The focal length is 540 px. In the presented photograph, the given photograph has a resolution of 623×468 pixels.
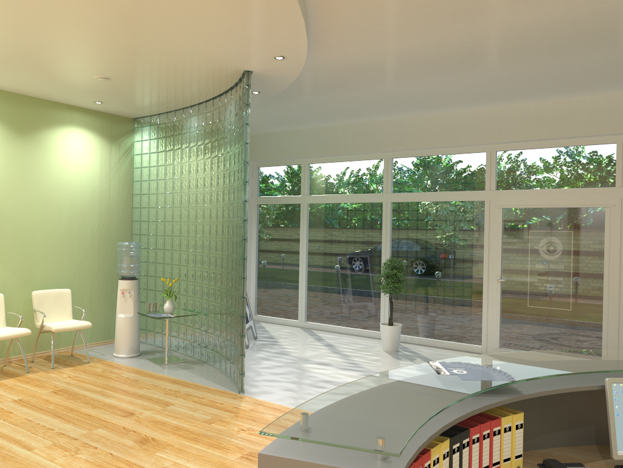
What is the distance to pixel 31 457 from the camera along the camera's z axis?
3950mm

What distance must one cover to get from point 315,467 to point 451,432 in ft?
2.28

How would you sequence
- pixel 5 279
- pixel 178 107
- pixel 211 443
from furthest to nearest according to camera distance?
pixel 178 107 → pixel 5 279 → pixel 211 443

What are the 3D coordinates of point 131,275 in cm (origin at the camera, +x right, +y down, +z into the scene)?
(-237, 55, 710)

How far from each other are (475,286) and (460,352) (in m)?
0.98

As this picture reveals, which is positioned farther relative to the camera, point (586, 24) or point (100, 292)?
point (100, 292)

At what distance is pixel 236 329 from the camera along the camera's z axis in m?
5.84

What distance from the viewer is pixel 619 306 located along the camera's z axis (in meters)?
6.78

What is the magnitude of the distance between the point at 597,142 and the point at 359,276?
3.97m

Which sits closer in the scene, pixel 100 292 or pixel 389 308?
pixel 100 292

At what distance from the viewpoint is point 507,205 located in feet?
24.9

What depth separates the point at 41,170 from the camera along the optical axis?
7026 millimetres

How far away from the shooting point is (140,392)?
5573 mm

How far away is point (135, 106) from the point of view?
7333 millimetres

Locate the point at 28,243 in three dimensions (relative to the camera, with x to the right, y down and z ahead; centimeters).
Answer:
(-362, 12, 691)

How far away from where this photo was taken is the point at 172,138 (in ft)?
24.9

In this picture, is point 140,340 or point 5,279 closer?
point 5,279

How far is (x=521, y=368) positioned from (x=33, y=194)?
6.55 m

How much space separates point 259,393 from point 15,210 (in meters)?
3.90

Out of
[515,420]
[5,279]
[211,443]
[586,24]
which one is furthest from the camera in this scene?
[5,279]

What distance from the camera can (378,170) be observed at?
8763 millimetres

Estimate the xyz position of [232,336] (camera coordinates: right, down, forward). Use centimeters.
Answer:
(-90, 115, 610)

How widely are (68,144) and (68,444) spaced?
4.45 meters
